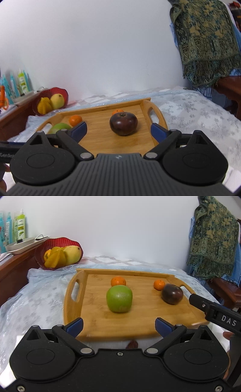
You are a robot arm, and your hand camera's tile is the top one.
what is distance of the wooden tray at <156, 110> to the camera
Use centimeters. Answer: Approximately 27.1 centimeters.
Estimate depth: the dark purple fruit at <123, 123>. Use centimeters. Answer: Approximately 23.7 centimeters.
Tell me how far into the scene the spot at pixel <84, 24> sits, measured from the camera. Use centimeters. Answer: Approximately 57.5 centimeters.
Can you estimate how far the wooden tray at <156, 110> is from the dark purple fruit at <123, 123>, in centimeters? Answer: Approximately 9.5 centimeters.
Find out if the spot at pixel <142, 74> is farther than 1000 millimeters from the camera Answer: No.
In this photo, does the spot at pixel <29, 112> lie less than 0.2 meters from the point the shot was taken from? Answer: No.
